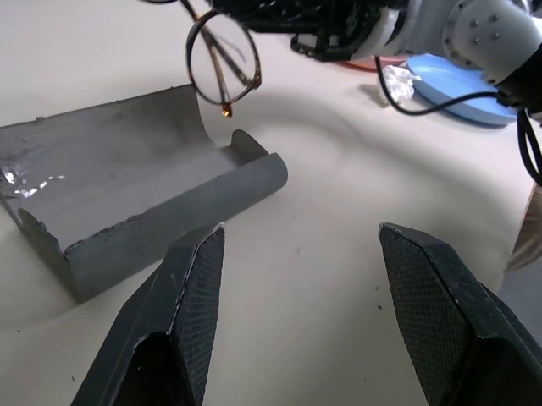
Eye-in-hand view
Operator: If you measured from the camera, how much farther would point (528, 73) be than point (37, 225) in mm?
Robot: 81 millimeters.
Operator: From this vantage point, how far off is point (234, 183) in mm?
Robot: 215 millimeters.
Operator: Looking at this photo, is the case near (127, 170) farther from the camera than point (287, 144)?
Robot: No.
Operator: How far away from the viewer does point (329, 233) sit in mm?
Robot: 240 millimeters.
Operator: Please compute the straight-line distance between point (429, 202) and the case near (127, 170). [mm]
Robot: 251 millimeters.
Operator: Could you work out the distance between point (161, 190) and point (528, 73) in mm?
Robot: 281 millimeters.
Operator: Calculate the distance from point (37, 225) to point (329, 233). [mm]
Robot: 175 millimeters.
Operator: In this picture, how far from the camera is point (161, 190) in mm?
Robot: 234 millimeters.
